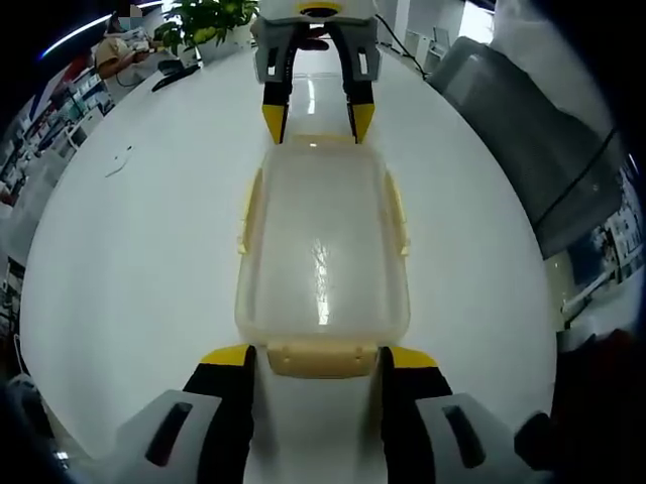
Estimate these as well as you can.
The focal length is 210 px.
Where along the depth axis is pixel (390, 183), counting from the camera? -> about 17.0 cm
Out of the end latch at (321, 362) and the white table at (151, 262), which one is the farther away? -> the white table
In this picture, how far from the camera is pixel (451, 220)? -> about 16.3 cm
